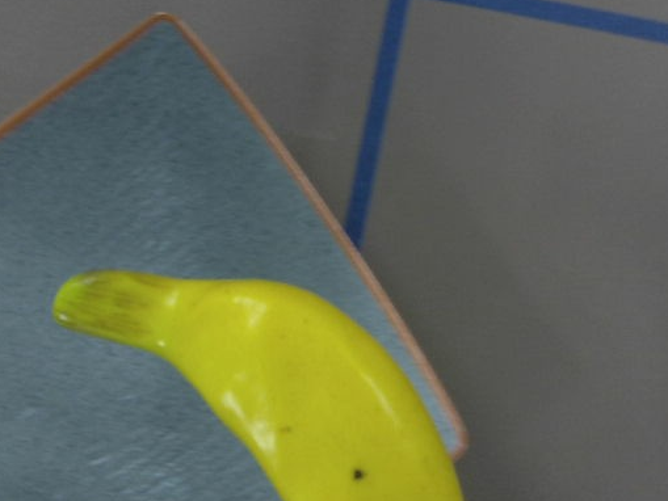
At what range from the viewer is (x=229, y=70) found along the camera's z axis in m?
0.310

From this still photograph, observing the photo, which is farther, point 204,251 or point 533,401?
point 533,401

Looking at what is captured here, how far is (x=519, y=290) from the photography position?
0.295m

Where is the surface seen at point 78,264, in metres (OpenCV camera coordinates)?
(-0.113, 0.006, 0.272)

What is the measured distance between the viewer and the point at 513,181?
11.66 inches

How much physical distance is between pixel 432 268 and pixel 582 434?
0.357 feet

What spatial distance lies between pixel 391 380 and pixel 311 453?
2.4 cm

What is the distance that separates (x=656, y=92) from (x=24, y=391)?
322mm

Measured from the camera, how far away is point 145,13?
1.031 ft

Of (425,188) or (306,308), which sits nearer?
(306,308)

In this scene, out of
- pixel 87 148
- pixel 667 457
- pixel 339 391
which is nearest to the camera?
pixel 339 391

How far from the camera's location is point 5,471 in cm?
25.9

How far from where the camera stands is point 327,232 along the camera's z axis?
0.244m

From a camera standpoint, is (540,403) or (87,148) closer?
(87,148)

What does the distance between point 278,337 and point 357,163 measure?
0.172 metres

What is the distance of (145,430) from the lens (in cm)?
25.5

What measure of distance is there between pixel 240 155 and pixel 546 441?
19.8cm

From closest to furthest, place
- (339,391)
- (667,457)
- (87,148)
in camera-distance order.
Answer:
(339,391), (87,148), (667,457)

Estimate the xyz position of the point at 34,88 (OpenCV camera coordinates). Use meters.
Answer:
(-0.154, -0.083, 0.319)

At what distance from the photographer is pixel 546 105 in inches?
11.63

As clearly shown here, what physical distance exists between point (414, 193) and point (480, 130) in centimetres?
4.5

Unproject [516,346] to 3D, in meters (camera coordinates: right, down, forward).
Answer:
(0.089, 0.047, 0.295)

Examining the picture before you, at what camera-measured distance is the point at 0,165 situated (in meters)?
0.260
